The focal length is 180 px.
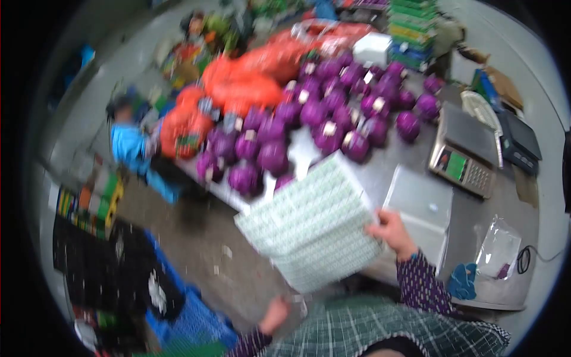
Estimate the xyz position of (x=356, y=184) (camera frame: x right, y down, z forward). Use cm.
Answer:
(21.5, 4.5, 68.2)

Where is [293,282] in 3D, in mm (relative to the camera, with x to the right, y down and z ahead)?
(-19, 288, 418)

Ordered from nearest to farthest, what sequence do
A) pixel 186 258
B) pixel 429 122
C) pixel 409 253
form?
pixel 409 253 < pixel 429 122 < pixel 186 258

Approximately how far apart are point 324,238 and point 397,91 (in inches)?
30.90

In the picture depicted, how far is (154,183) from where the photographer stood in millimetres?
1084

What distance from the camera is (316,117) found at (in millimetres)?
739

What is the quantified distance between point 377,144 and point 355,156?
13.6 centimetres

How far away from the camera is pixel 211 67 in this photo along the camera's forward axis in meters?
1.063

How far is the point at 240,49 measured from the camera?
1.450 metres

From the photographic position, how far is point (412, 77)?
4.796ft

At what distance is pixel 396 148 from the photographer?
69.6cm

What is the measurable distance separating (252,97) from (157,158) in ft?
2.815

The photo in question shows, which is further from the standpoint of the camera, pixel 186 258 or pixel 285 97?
pixel 186 258

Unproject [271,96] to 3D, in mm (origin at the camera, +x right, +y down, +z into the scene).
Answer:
(-153, -400, 885)

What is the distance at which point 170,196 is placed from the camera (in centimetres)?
114.9

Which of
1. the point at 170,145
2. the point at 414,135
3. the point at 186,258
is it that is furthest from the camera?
the point at 186,258

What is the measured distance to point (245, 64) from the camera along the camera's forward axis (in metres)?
1.020

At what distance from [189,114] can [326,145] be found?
82.3 cm

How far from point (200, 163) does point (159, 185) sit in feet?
2.381

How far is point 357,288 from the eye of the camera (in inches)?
44.93

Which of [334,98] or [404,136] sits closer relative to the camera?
[404,136]

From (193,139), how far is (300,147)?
63.7cm

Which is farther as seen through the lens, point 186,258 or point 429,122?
point 186,258
